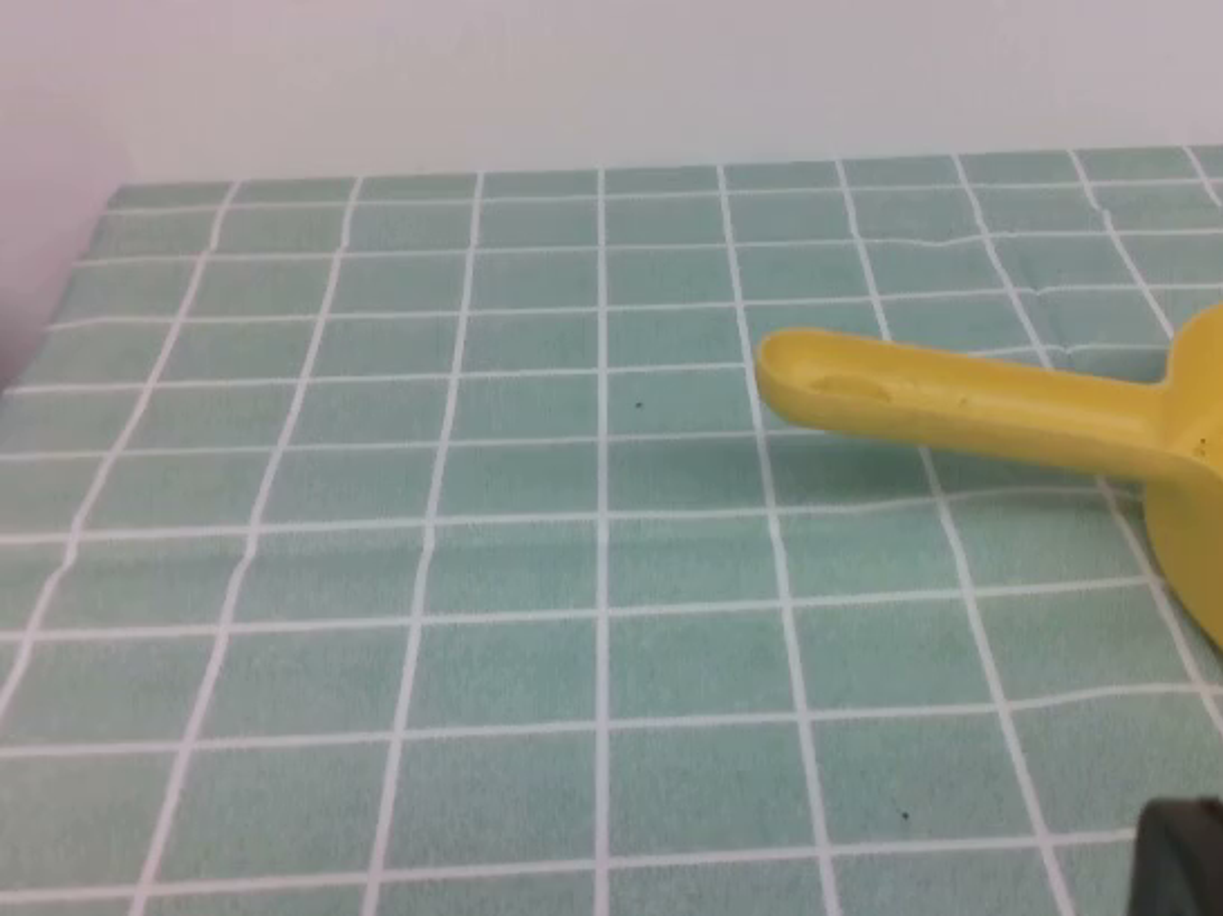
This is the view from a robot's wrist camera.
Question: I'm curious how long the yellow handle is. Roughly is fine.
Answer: Best guess, 0.11 m.

